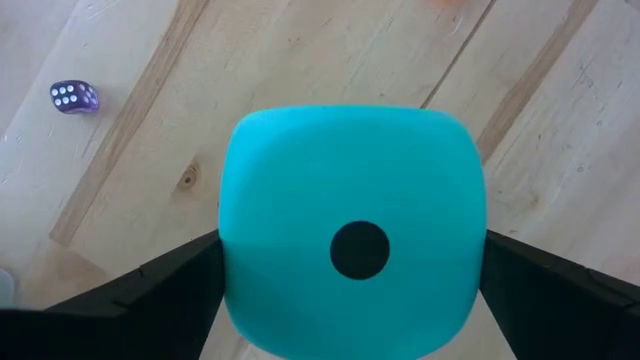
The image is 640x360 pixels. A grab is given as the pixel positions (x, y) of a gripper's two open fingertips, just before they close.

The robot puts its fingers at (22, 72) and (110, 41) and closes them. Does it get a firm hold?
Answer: No

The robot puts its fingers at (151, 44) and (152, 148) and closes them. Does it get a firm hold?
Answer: No

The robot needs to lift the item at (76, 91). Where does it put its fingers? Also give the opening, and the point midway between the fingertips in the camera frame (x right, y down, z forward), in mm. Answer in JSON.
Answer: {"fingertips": [[46, 108], [116, 89]], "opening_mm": 37, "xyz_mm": [-120, -42, 160]}

